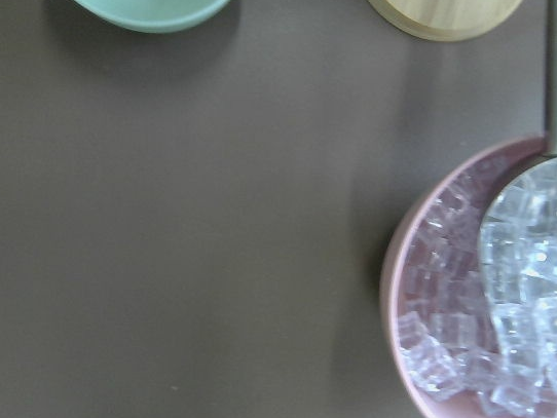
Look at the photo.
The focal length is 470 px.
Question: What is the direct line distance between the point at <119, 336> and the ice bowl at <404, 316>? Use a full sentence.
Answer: The vector from the point at <119, 336> to the ice bowl at <404, 316> has a length of 20.3 centimeters.

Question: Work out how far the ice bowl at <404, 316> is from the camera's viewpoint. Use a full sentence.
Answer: In camera coordinates, the ice bowl at <404, 316> has a depth of 32.3 centimeters.

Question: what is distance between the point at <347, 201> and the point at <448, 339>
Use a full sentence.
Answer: The direct distance between the point at <347, 201> and the point at <448, 339> works out to 12.0 centimeters.

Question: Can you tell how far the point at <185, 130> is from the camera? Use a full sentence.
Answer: Relative to the camera, the point at <185, 130> sits at a depth of 34.8 centimeters.

